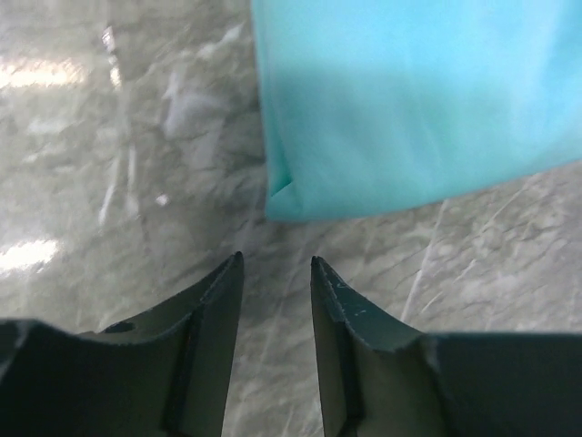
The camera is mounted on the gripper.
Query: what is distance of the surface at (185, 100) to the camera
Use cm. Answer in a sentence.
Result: The range from the camera to the surface at (185, 100) is 12.8 centimetres.
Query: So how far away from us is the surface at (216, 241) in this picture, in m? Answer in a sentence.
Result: The distance from the camera to the surface at (216, 241) is 0.147 metres.
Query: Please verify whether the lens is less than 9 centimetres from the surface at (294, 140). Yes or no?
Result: No
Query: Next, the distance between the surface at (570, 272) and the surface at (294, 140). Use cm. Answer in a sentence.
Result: The actual distance between the surface at (570, 272) and the surface at (294, 140) is close to 24.5 centimetres.
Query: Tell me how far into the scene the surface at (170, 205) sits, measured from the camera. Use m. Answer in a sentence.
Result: Measured from the camera, the surface at (170, 205) is 0.136 metres away.
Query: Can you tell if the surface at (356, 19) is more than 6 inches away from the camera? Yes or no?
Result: No
